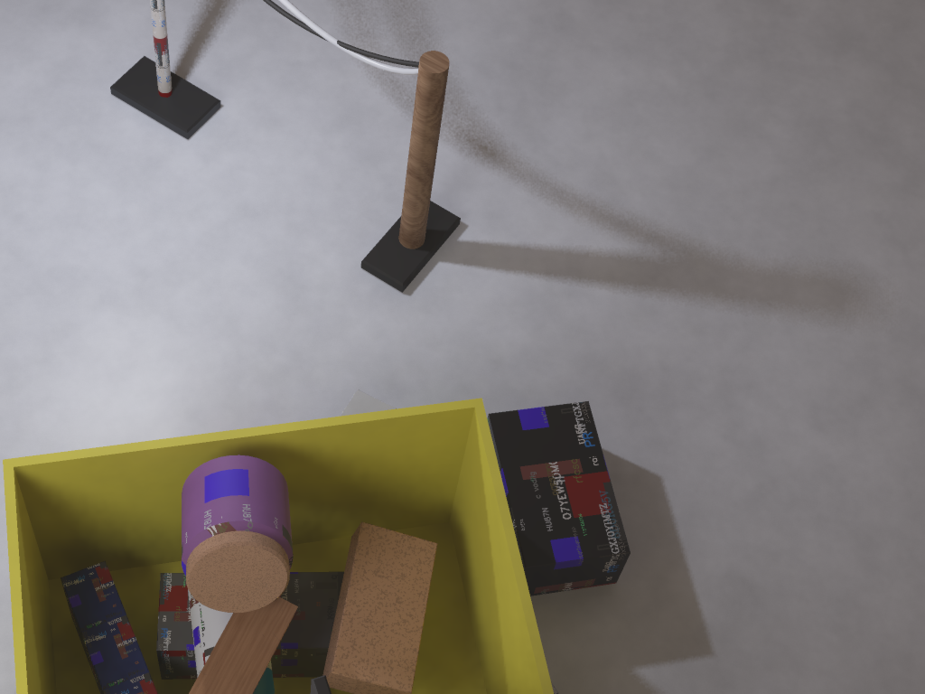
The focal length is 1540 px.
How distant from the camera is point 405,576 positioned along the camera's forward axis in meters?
1.289

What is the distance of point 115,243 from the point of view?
61.67 inches

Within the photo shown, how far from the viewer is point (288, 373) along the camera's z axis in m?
1.507

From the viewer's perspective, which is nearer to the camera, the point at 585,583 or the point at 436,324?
the point at 585,583

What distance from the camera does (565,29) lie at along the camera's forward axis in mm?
1790

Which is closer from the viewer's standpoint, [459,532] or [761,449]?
[459,532]

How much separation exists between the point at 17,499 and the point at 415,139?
1.646 feet

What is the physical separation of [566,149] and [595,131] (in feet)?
0.145

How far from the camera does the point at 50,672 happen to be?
4.189 feet

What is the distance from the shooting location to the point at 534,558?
1353mm

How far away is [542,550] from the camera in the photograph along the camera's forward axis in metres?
1.358

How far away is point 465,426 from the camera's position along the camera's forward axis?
1278 mm

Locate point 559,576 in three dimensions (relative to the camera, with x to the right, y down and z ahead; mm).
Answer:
(87, 206, 1382)

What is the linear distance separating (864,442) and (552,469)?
345 mm

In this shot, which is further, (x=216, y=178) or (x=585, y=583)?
(x=216, y=178)

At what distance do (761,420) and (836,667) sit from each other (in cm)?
25.9

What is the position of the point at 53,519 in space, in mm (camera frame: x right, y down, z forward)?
(-337, 142, 1270)
